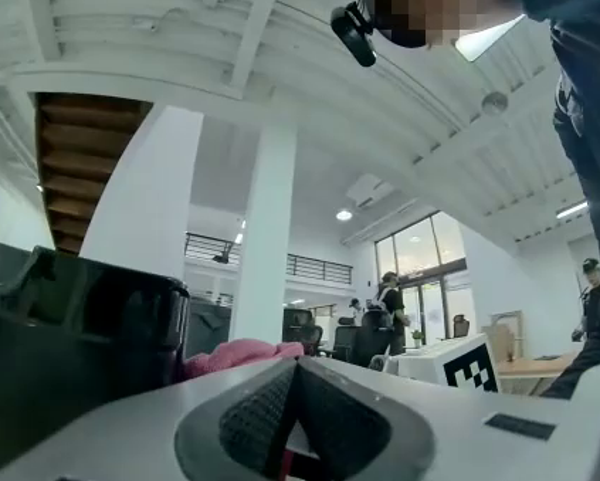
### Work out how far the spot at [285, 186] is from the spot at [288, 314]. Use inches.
The distance is about 48.6 in.

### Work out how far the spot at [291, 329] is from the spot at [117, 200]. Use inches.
The distance is about 67.1 in.

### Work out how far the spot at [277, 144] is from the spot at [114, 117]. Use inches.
The distance is about 61.7 in.

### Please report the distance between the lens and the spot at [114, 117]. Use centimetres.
Somewhere near 138.6 cm.

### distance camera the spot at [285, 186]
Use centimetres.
Roughly 123.3 cm.

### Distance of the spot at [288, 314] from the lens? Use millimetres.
About 1938 mm from the camera.

